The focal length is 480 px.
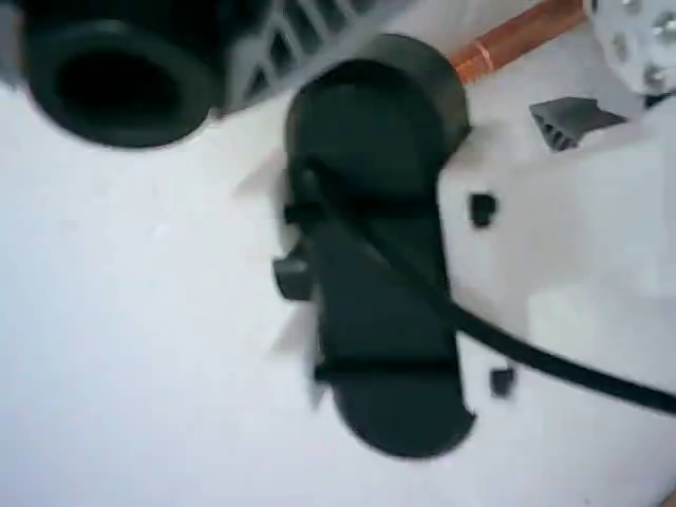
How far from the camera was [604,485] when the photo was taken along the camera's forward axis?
0.220 meters

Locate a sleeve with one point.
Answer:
(121,69)
